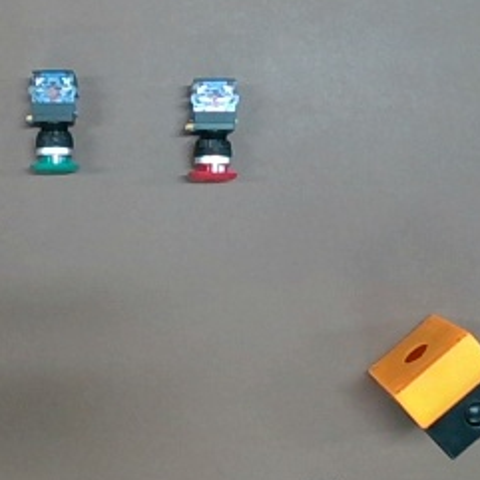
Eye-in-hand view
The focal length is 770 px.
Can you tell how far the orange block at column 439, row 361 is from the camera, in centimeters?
55.8 cm
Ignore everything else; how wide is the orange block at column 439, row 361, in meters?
0.072 m
